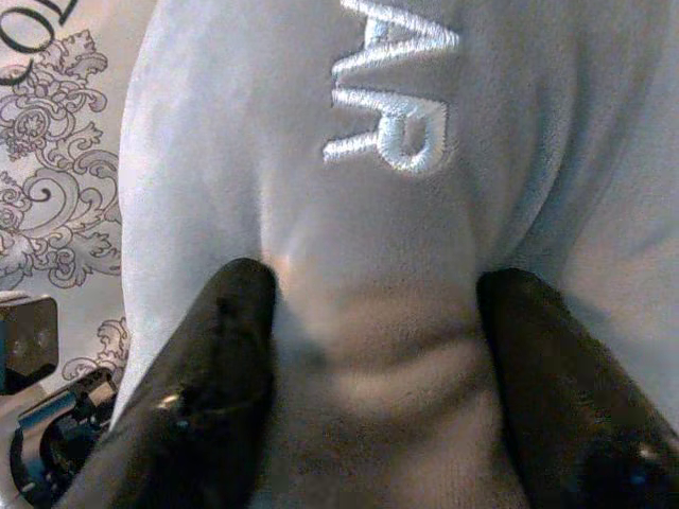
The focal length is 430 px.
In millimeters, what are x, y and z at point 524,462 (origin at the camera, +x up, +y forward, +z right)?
(-34, 68, 29)

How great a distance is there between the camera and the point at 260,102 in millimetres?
88

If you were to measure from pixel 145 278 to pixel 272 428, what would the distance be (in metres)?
0.061

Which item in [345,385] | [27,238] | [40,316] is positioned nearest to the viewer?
[345,385]

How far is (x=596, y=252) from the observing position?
0.095m

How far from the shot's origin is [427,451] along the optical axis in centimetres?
7.0

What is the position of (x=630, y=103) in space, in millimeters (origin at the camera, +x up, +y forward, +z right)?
(30, 87, 59)

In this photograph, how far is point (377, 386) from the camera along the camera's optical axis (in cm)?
7.4

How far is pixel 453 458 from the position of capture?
0.070 metres

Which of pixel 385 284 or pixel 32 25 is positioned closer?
pixel 385 284

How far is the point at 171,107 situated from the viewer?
109 mm

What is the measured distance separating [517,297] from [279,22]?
70 mm

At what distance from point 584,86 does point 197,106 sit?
0.083 metres

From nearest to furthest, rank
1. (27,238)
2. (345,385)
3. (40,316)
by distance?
(345,385) → (40,316) → (27,238)

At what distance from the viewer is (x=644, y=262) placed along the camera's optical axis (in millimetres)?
93

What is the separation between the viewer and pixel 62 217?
462 mm

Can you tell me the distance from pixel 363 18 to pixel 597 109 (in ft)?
0.163

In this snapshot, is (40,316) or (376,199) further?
(40,316)

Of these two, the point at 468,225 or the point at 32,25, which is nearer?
the point at 468,225

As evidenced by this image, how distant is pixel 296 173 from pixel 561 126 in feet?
0.173

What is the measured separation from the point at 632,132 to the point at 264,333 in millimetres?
85

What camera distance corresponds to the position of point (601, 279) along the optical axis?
0.096 m

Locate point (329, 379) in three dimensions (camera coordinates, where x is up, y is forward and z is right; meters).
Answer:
(-0.022, 0.076, -0.002)
